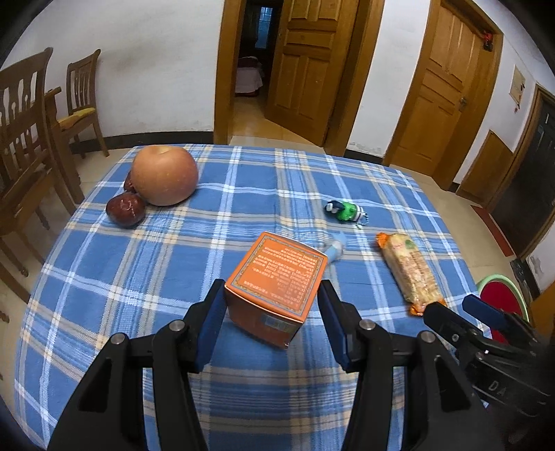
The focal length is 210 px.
Can you tell me whether the point at 212,160 or the orange box at 275,286 is closer to the camera?
1. the orange box at 275,286 2. the point at 212,160
1.
Which of the point at 109,125 and the point at 441,242 is at the greater distance from the camera?
1. the point at 441,242 2. the point at 109,125
2.
Relative to the camera, is the point at 406,83 nearer than the point at 331,218?
1. Yes 2. No
2.
does the point at 275,84 sit closer to the lens than the point at 150,351 does
1. Yes 2. No
2.
The orange box at 275,286 and the point at 406,83: distance?
1. 14.6 inches 2. 67.6 inches 3. 31.4 inches
2.
